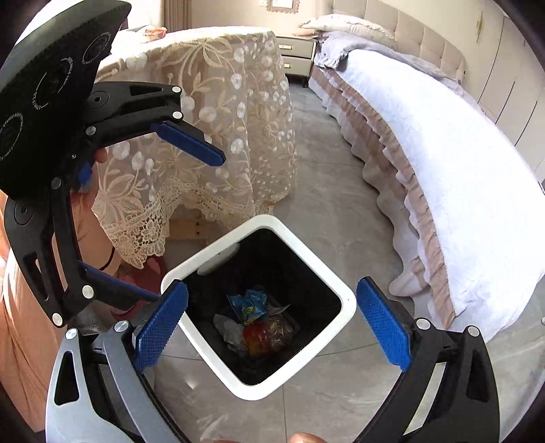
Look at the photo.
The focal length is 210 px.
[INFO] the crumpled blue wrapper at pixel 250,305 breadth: 8.3 cm
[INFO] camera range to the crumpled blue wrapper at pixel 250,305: 44.5 cm
